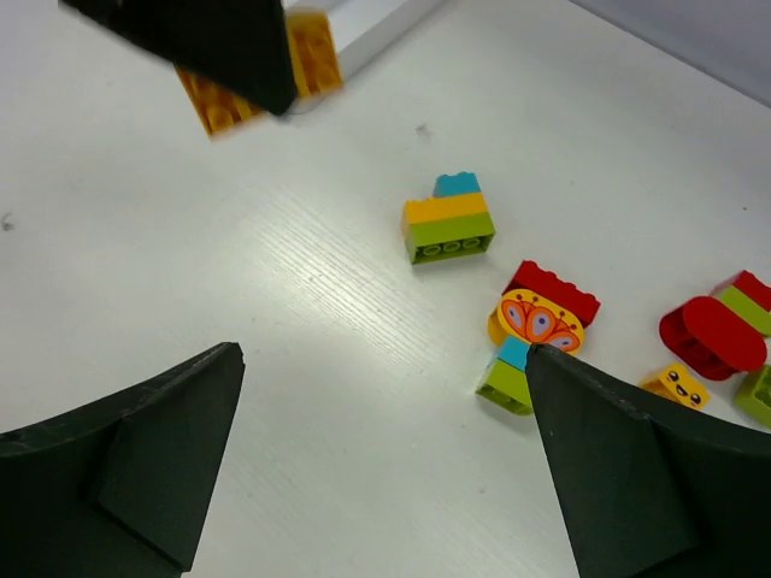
How much farther forward along the gripper's axis is the blue brick seen at column 461, row 183 than the fingertips?

~22.5 cm.

sideways offset the small yellow face cube seen at column 672, row 382 vs gripper

19.4 cm to the right.

what's the forward distance to the small yellow face cube seen at column 672, row 382 from the fingertips along the tool axis

~7.8 cm.

which way to nudge the arm for the blue brick seen at column 461, row 183, left or right

Right.

